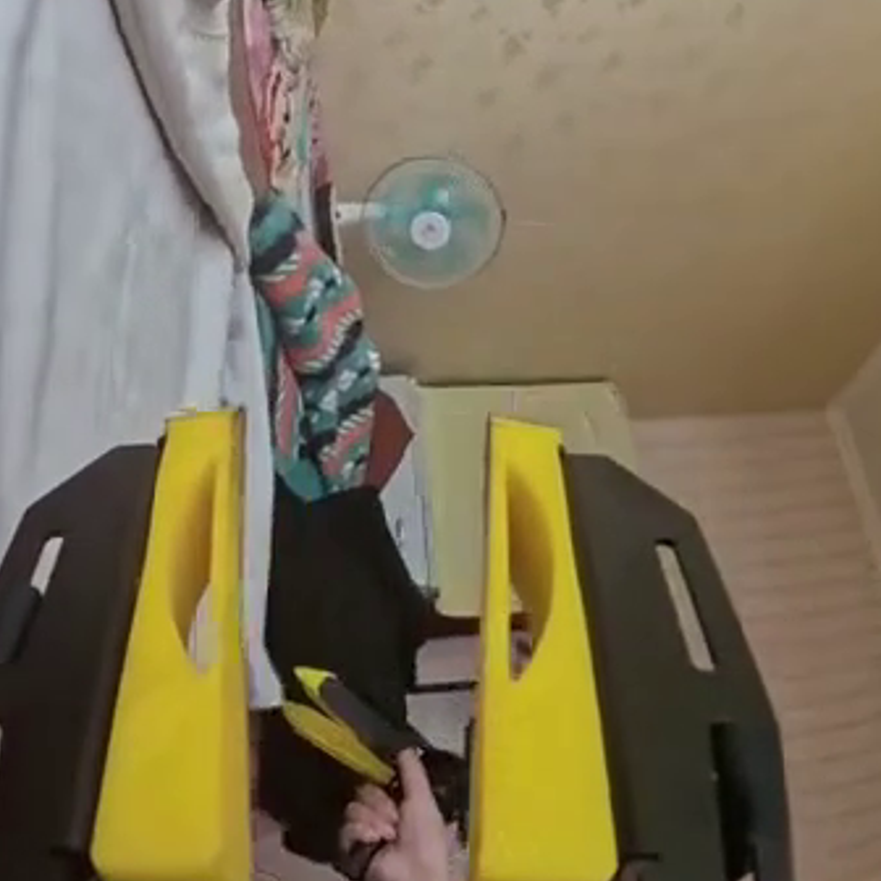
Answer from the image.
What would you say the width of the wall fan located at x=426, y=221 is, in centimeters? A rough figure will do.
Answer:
~42 cm.
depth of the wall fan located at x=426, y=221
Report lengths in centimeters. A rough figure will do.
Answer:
~210 cm.
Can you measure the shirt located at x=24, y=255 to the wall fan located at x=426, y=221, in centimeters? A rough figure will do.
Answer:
~189 cm.
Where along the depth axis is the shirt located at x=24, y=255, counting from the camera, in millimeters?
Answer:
~320 mm.
